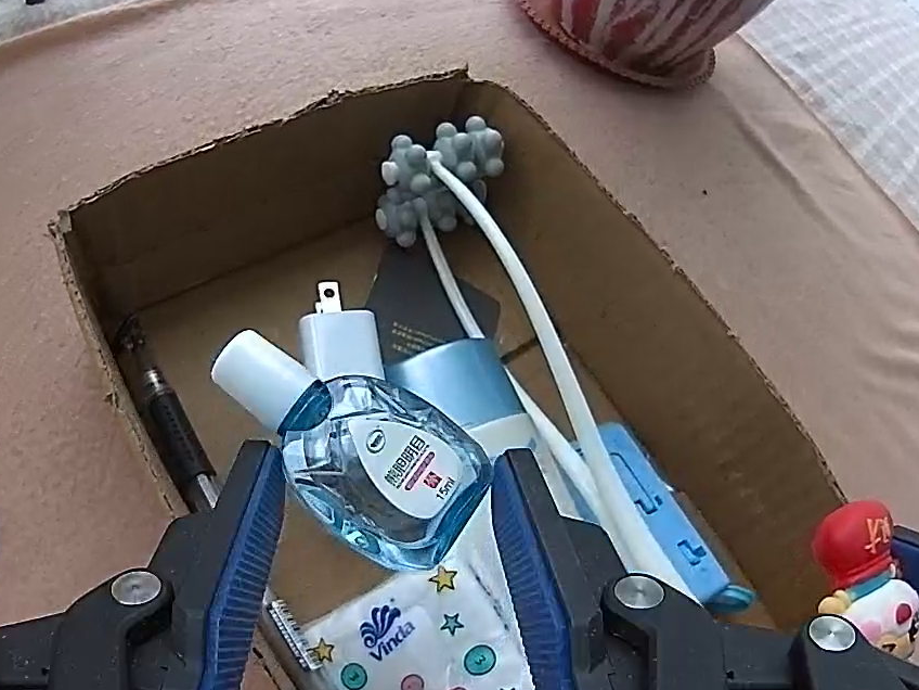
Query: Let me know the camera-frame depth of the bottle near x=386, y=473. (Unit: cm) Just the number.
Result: 11.3
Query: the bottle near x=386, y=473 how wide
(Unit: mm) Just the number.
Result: 26
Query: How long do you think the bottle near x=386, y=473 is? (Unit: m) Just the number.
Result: 0.055
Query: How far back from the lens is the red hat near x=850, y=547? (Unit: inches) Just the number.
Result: 4.2
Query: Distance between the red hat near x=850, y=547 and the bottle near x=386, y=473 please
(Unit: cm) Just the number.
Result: 10.0
